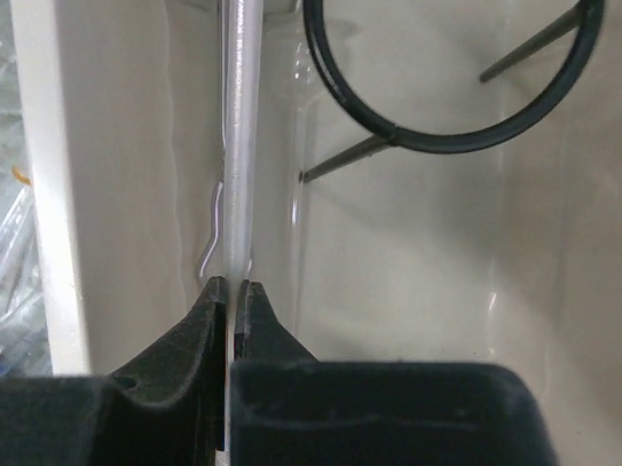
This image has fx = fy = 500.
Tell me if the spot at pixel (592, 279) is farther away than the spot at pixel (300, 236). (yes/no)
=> No
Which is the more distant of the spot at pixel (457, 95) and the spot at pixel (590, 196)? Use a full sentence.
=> Seen from the camera, of the spot at pixel (457, 95) and the spot at pixel (590, 196) the further one is the spot at pixel (457, 95).
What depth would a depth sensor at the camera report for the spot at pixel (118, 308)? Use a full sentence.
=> The camera sees the spot at pixel (118, 308) at a depth of 148 millimeters.
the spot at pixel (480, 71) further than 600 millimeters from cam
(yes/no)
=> No
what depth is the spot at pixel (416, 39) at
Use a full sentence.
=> Looking through the camera, the spot at pixel (416, 39) is about 260 millimeters away.
